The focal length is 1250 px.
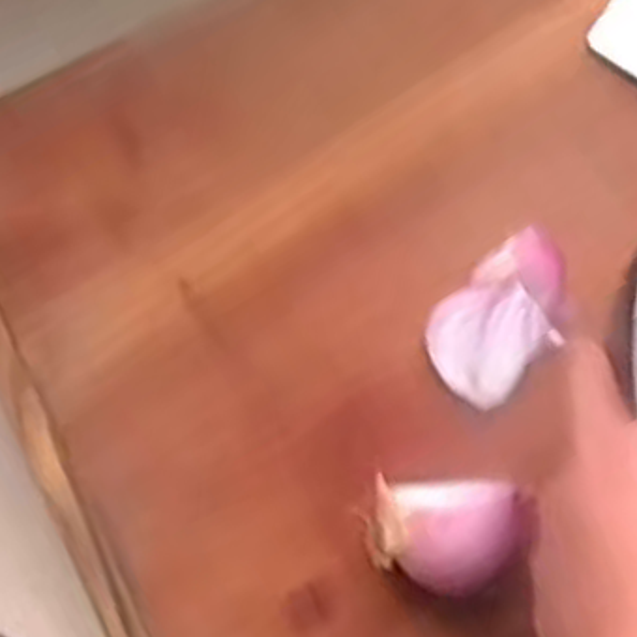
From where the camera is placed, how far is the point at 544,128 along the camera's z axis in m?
0.609

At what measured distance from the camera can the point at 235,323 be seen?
586mm

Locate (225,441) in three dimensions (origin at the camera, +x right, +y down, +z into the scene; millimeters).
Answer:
(-43, 56, 576)

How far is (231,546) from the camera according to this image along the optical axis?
0.567m

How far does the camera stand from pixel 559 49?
2.006ft

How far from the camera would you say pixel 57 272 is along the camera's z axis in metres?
0.584

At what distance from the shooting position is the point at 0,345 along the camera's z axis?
1.917 ft

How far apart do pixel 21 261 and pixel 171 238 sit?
0.071 metres

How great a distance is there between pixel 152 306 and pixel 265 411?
0.072 m

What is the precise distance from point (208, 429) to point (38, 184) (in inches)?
5.58

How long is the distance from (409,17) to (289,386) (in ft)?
0.634

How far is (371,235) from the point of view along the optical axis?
0.601 meters

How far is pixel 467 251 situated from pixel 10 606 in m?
0.270

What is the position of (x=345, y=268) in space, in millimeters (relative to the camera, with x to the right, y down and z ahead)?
(13, -24, 596)

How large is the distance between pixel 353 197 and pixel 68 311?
146 millimetres

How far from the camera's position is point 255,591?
1.851 feet

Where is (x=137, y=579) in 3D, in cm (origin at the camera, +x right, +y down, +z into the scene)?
(-8.1, 11.6, 56.4)

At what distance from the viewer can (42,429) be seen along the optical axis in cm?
57.7
